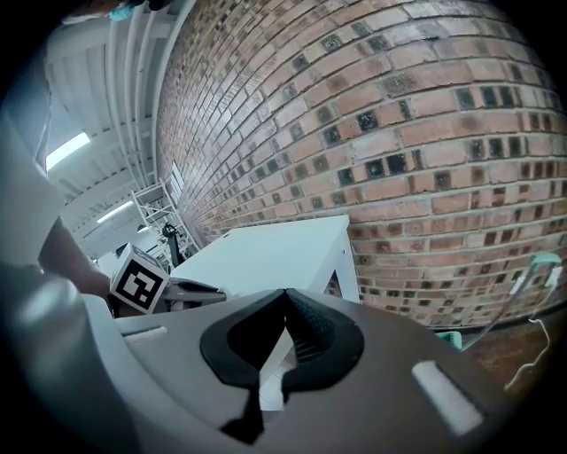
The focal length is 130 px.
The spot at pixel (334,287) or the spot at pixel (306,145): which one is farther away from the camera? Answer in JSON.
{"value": "spot at pixel (334,287)"}
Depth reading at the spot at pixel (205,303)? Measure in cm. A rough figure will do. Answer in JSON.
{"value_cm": 19}
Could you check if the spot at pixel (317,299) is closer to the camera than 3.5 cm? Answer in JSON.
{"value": false}
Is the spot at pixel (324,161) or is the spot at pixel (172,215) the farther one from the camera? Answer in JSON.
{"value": "spot at pixel (172,215)"}
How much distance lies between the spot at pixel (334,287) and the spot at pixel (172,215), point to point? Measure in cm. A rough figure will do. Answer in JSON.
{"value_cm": 314}
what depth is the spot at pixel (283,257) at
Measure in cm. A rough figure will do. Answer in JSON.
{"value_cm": 33}
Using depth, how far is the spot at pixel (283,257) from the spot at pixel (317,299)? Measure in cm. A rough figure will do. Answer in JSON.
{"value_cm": 25}
